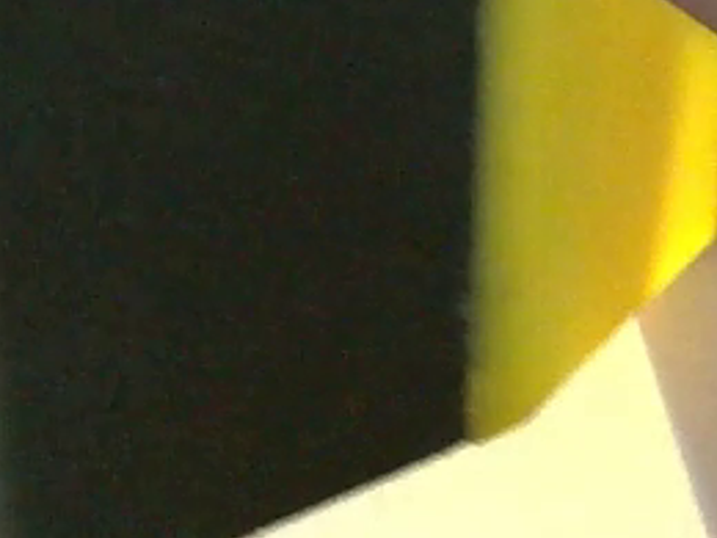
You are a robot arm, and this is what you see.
Determine whether pixel 668,337 is positioned at a distance of less than 6.3 centimeters from the camera. Answer: No.
please estimate depth for pixel 20,177
In cm, please. Just the number. Answer: 6.2
Could you estimate how far pixel 114,420 is from the camera? In cm, please. Just the number. Answer: 6.7
Looking at this photo, what's the depth of pixel 368,481? In cm, please. Just the number. Answer: 7.1
What depth does the camera see pixel 497,133 at? In cm, please. Just the number. Answer: 6.7
Pixel 470,73 — depth? In cm, please. Just the number. Answer: 6.6
Quick one: depth of pixel 563,1? In cm, please. Just the number. Answer: 6.7
